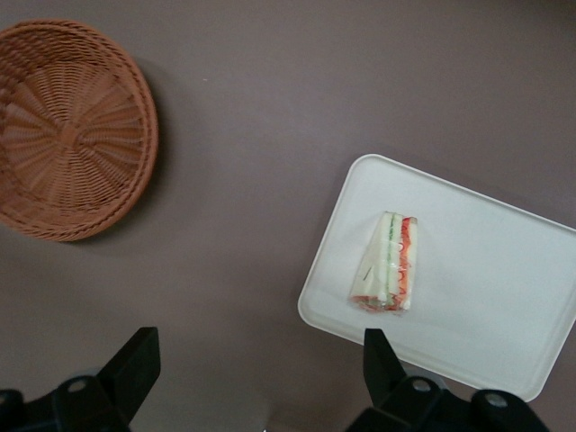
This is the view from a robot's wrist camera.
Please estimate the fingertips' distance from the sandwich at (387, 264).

304 millimeters

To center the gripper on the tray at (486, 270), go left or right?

Right

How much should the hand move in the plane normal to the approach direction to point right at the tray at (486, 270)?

Right 296 millimeters; down 75 millimeters

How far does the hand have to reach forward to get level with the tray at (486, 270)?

327 millimeters

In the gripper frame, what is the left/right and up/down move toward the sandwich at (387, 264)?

Right 135 millimeters; down 47 millimeters

